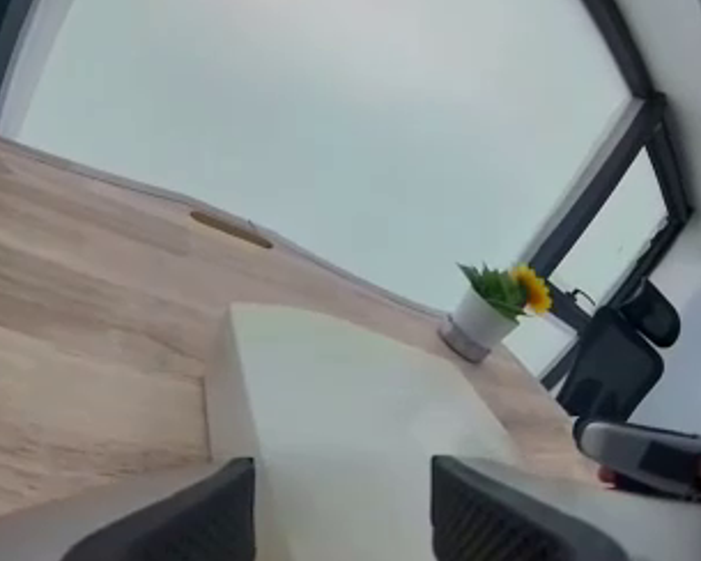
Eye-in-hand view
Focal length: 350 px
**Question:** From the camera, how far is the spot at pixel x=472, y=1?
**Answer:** The camera is 71.8 cm from the spot at pixel x=472, y=1.

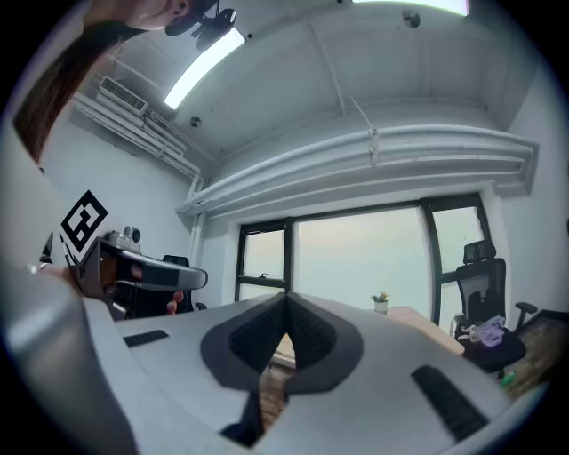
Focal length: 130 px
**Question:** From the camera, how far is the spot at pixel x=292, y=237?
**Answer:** The camera is 179.8 cm from the spot at pixel x=292, y=237.

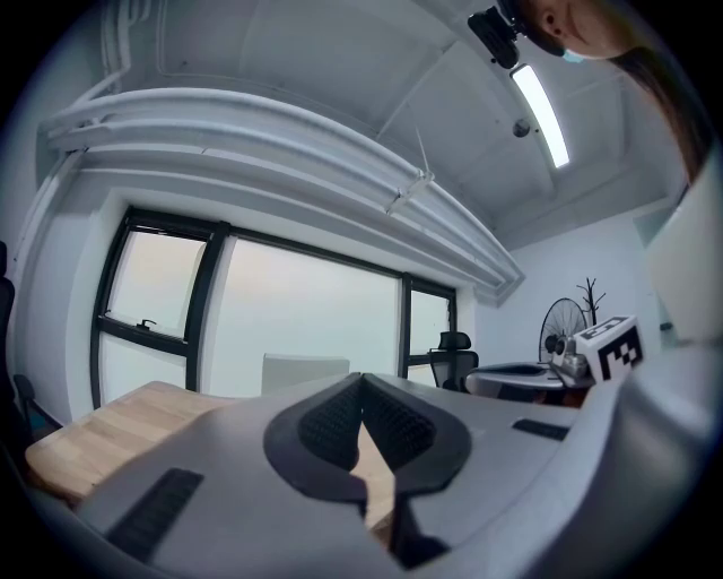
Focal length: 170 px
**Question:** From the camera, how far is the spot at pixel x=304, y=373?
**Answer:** The camera is 41.8 cm from the spot at pixel x=304, y=373.

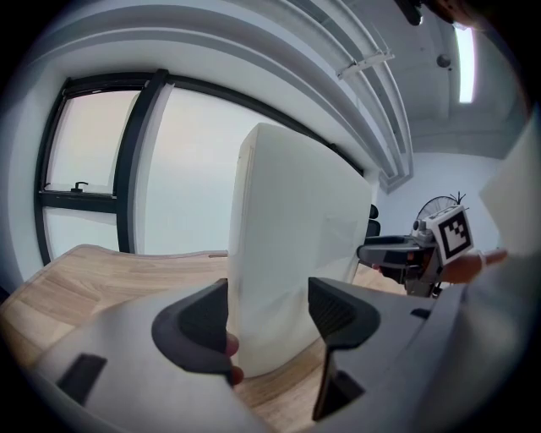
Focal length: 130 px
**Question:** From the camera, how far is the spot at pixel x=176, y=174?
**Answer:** The camera is 68.9 cm from the spot at pixel x=176, y=174.

